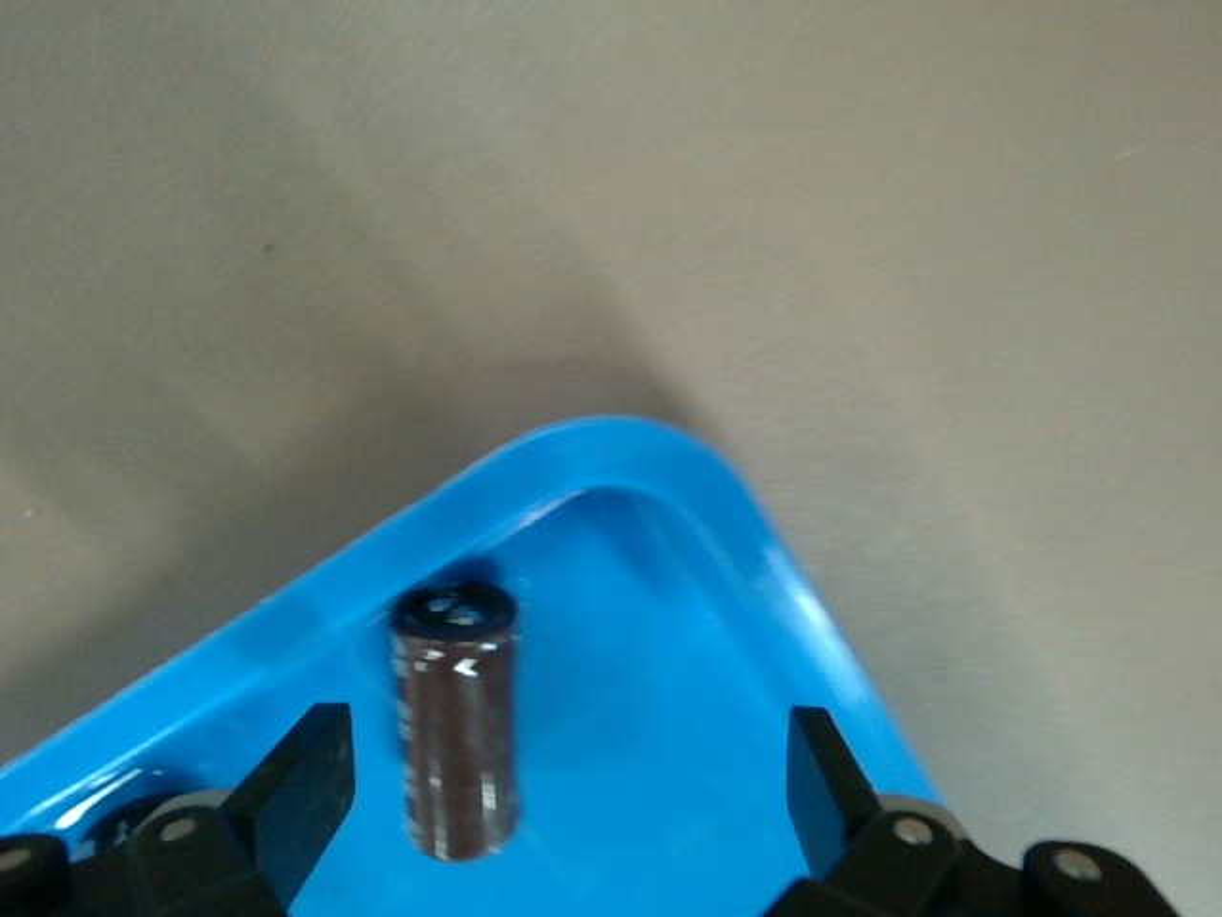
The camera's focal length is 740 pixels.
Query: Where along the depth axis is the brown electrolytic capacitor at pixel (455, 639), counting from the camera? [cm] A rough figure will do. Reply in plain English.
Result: From the lens, the brown electrolytic capacitor at pixel (455, 639) is about 17 centimeters away.
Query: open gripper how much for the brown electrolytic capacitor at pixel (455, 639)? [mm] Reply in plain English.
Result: Side to side, the width of the brown electrolytic capacitor at pixel (455, 639) is about 25 millimeters.
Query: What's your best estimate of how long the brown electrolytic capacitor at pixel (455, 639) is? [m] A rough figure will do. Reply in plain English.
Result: The true length of the brown electrolytic capacitor at pixel (455, 639), not its pixel size, is 0.07 meters.
